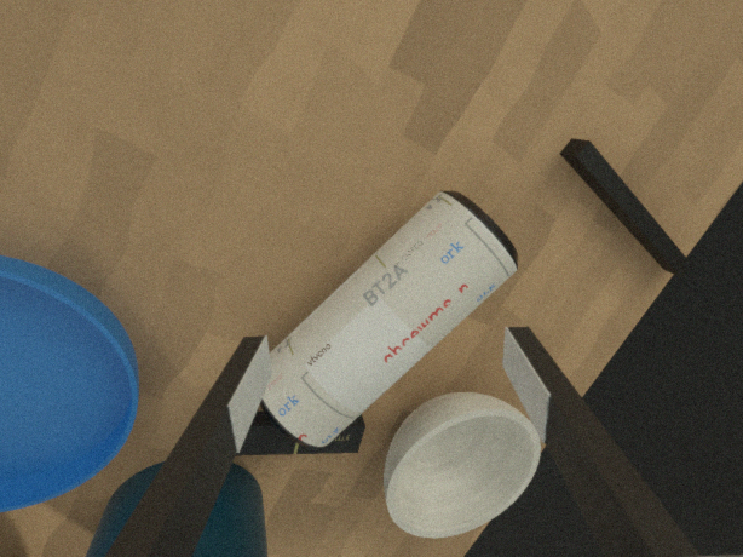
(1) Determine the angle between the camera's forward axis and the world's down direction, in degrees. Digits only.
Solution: 29
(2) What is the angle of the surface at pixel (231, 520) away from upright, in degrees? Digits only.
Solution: 2
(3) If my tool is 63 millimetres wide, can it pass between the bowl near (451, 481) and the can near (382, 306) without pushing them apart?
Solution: No
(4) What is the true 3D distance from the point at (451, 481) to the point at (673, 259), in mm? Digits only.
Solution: 206
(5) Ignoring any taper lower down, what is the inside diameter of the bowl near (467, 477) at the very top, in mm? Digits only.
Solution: 89
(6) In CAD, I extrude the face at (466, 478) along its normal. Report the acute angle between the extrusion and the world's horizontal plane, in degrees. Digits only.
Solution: 34
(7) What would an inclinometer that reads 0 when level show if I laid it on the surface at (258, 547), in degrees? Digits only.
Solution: 87
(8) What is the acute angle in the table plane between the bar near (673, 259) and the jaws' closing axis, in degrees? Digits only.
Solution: 41
